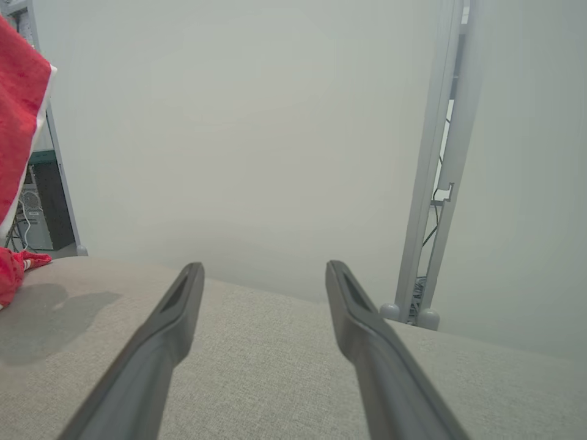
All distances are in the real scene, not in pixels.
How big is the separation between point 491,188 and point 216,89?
563 mm

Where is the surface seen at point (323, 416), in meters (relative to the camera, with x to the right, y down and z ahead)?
(0.023, 0.151, 0.224)

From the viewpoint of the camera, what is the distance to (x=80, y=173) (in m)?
0.84

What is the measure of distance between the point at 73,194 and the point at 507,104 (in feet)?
3.56

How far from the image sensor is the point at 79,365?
252 millimetres

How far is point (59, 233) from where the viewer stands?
5.003ft

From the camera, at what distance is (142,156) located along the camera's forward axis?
0.76m

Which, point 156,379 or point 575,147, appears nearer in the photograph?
point 156,379

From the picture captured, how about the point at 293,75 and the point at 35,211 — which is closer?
the point at 293,75

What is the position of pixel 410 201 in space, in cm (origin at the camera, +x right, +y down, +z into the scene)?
(21.7, -3.4, 60.0)

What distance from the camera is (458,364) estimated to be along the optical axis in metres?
0.30

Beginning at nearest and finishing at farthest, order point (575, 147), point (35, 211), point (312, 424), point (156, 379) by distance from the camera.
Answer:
point (156, 379)
point (312, 424)
point (575, 147)
point (35, 211)

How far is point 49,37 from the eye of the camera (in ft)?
2.43

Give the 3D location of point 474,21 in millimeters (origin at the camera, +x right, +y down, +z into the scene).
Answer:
(279, -307, 512)

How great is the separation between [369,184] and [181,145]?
17.29 inches

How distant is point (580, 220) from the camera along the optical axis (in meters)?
0.52

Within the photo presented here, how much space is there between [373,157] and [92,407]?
598mm

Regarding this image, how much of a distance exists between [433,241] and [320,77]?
0.38 meters

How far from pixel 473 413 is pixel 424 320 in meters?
0.42

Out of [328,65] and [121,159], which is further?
[121,159]

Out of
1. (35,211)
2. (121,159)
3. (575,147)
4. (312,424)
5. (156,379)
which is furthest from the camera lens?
(35,211)

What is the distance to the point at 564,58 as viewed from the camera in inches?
19.03

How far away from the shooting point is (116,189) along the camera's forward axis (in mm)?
816
